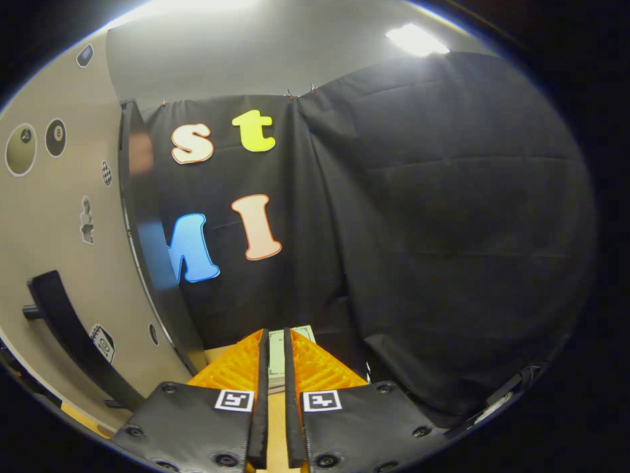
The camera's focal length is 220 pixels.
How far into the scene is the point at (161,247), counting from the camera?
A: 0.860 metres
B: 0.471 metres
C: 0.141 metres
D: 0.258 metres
B: 0.471 metres

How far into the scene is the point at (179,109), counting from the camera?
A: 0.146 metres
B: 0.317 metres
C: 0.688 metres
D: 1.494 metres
C: 0.688 metres

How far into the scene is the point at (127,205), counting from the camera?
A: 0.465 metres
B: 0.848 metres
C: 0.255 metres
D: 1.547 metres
C: 0.255 metres

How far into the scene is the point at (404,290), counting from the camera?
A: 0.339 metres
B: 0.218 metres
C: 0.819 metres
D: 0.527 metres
C: 0.819 metres

